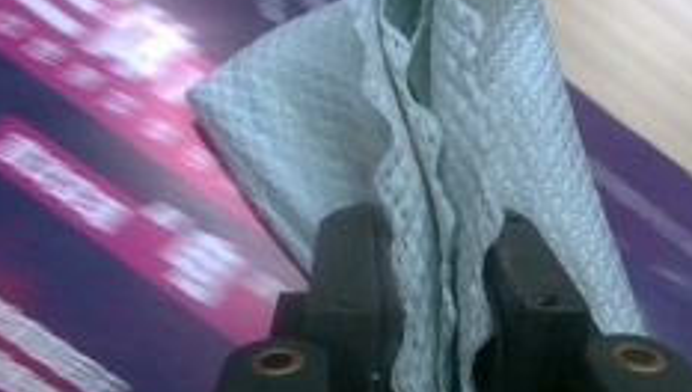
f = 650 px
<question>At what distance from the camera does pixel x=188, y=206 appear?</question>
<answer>120 millimeters</answer>
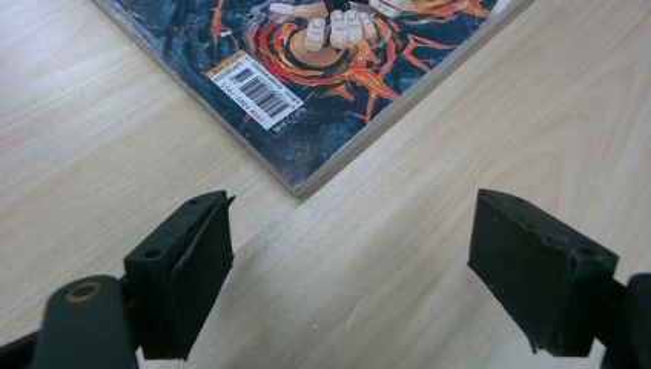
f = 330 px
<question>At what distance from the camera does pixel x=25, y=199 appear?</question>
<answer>118 millimeters</answer>
